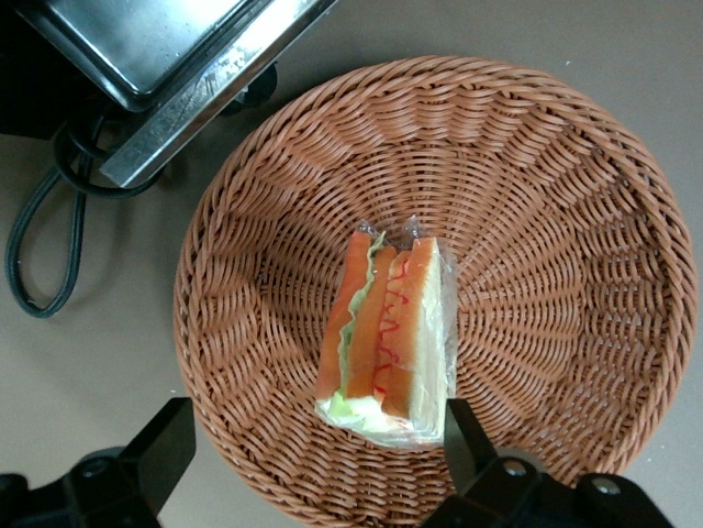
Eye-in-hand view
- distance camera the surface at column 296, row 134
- Maybe 221 mm.
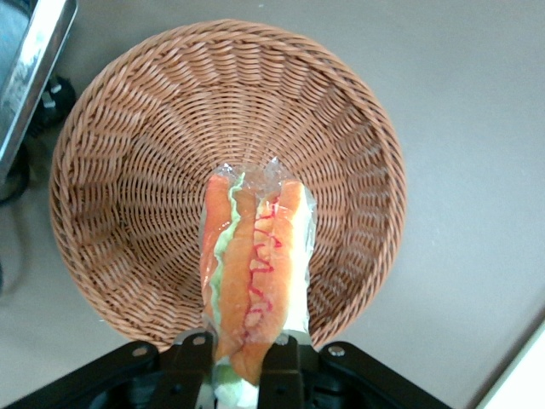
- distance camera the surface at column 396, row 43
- Maybe 312 mm.
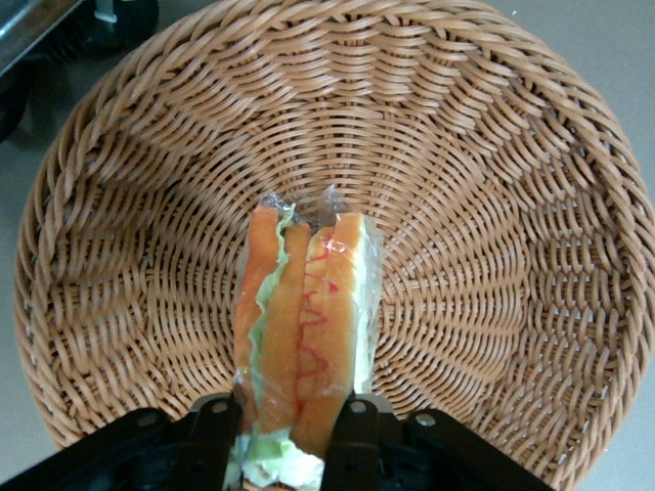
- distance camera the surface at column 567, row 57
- Maybe 215 mm.
